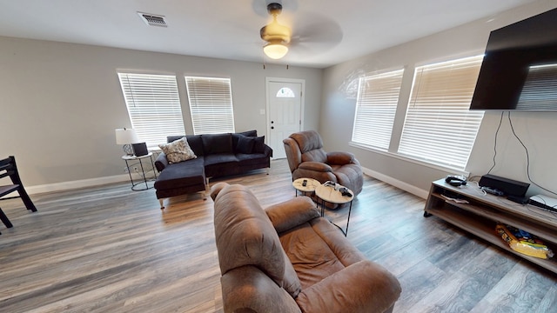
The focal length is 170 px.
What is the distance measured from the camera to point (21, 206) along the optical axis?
252 cm

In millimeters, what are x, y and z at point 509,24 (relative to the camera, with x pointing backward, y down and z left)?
(-1764, -1356, -2376)

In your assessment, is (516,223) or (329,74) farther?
(329,74)

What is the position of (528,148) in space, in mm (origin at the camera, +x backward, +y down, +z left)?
(-1771, -85, -2583)

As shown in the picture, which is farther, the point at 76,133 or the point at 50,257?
the point at 76,133

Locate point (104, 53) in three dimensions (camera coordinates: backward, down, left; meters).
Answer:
(-2.87, -1.73, 2.91)

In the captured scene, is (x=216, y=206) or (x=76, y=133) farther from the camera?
(x=76, y=133)

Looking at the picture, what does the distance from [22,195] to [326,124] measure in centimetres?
549

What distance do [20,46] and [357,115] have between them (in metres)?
5.66

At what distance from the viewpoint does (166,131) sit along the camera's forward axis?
3578 millimetres

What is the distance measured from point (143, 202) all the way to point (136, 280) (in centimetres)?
151

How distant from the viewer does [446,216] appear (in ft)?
6.68

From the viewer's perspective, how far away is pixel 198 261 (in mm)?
1628

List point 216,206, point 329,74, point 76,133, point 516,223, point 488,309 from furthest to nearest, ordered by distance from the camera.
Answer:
point 329,74, point 76,133, point 516,223, point 488,309, point 216,206

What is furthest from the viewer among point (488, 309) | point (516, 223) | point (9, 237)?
point (9, 237)

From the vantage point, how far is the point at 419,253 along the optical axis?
1686mm

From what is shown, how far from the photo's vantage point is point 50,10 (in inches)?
71.9

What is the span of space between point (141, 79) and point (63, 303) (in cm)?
330

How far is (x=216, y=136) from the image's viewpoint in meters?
3.64

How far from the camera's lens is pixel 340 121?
419cm

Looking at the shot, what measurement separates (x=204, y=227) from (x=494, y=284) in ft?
9.06

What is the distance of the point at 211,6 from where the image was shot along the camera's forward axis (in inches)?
69.6

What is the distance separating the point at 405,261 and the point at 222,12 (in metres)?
3.14
